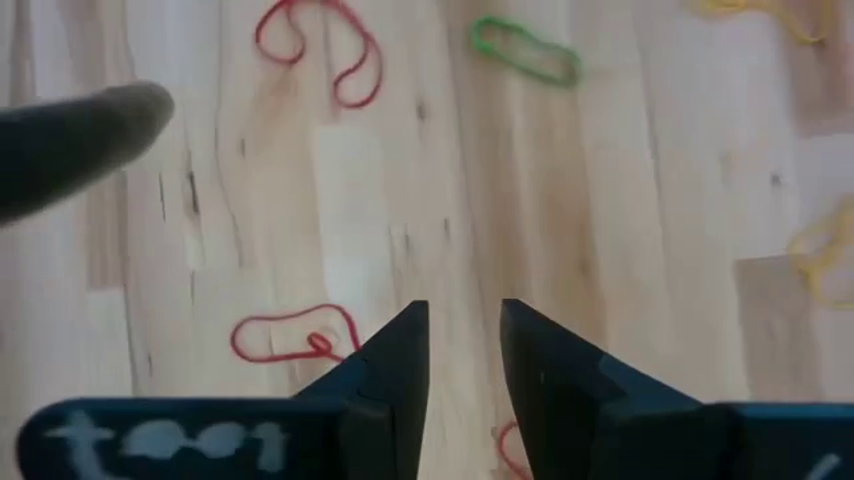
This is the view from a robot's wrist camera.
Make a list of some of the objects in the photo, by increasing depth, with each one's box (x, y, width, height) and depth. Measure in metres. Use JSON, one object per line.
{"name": "red rubber band", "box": [230, 304, 132, 60], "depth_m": 0.270}
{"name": "green rubber band", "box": [471, 16, 111, 72], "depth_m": 0.277}

